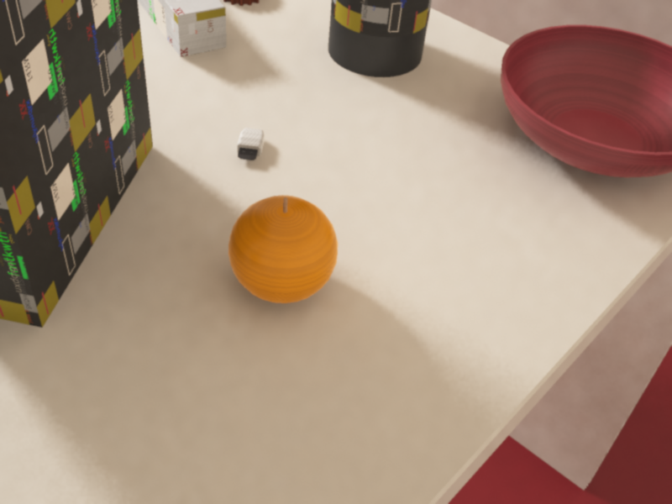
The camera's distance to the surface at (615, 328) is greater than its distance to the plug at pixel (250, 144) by 0.435m.
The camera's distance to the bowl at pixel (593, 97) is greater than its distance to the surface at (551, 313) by 0.178m.
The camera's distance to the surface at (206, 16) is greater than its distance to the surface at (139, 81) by 0.132m.
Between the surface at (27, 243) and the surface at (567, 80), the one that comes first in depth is the surface at (27, 243).
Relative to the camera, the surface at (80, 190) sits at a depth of 0.498m.
